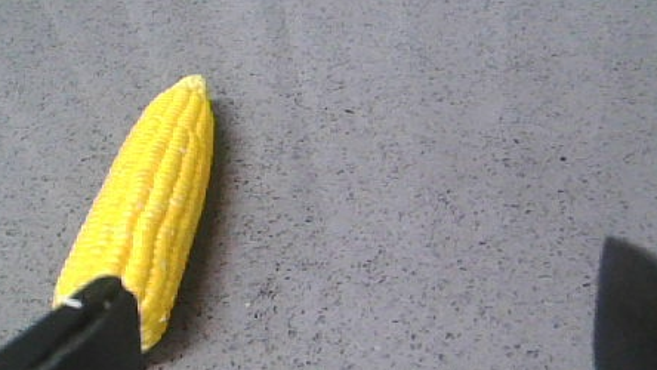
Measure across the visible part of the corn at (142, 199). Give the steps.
Real size: about 4.6 cm
Edge pixels: (104, 182), (195, 224)
Size in the image = sqrt((195 - 104)^2 + (224 - 182)^2) = 100 px
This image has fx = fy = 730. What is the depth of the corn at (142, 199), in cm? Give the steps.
Depth = focal length * real size / size in the image = 730 * 4.6 / 100 = 33.6 cm
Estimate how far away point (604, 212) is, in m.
0.35
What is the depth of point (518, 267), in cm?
33.5
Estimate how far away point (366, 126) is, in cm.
42.4
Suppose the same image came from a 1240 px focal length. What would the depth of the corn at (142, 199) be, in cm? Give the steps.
Depth = focal length * real size / size in the image = 1240 * 4.6 / 100 = 57.0 cm
